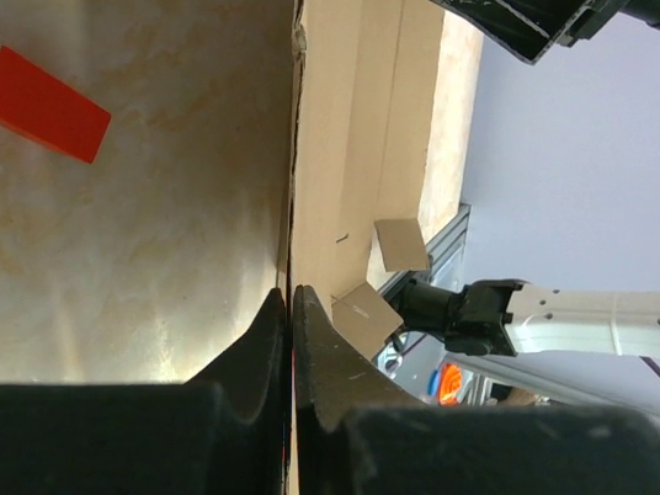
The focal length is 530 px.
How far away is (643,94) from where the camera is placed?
76.6 centimetres

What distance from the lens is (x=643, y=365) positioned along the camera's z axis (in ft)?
2.985

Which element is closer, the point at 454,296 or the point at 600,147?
the point at 454,296

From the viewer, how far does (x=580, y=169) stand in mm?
841

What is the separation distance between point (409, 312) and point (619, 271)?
407 millimetres

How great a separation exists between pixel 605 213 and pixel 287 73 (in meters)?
0.670

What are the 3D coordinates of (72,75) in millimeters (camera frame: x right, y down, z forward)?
(-110, -73, 217)

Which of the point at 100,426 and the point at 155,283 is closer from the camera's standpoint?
the point at 100,426

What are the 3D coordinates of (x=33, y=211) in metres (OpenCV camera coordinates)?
(-0.126, -0.015, 0.217)

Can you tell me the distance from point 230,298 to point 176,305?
0.055 metres

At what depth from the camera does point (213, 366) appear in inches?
3.53

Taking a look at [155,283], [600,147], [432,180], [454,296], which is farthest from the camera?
[600,147]

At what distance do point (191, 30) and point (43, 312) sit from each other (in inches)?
6.29

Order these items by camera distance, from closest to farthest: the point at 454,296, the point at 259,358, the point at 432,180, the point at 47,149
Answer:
1. the point at 259,358
2. the point at 47,149
3. the point at 454,296
4. the point at 432,180

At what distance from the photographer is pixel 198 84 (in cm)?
28.7

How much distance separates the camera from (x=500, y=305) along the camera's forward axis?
0.620 meters

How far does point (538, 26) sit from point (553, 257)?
658 millimetres

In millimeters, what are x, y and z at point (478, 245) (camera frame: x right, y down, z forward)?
(263, -4, 975)

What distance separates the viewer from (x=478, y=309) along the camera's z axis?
0.630 meters

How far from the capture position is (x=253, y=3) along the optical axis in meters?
0.310

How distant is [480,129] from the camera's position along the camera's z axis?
2.923 ft

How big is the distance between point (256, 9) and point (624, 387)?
910 millimetres

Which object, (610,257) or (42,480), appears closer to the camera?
(42,480)
